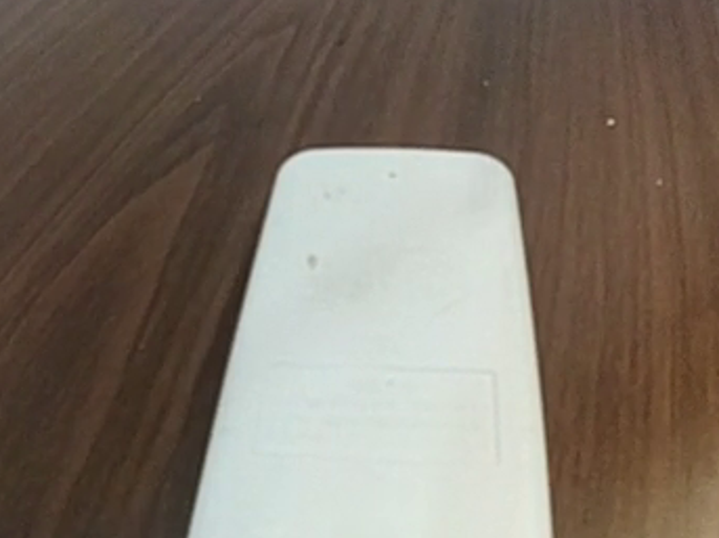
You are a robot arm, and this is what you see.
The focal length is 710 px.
How much distance lies between point (258, 492) and point (51, 206), point to point (inches)? Approximately 4.9 inches
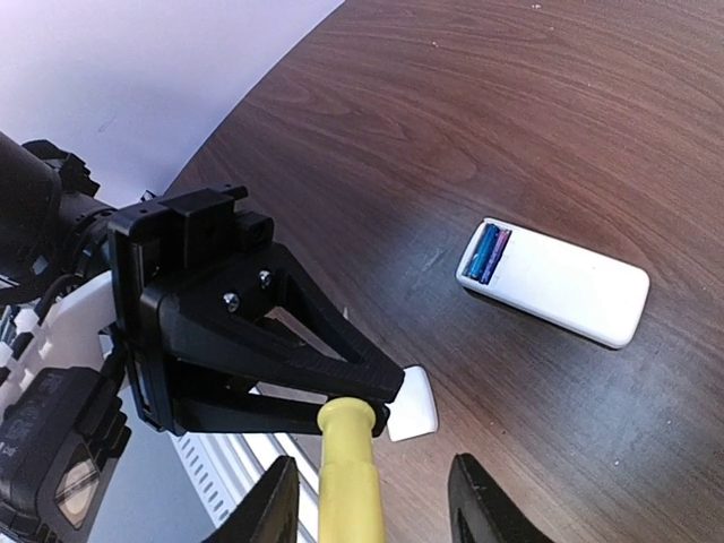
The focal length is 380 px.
How much distance lies between point (414, 371) and point (78, 207), point to point (inches)? Approximately 9.2 inches
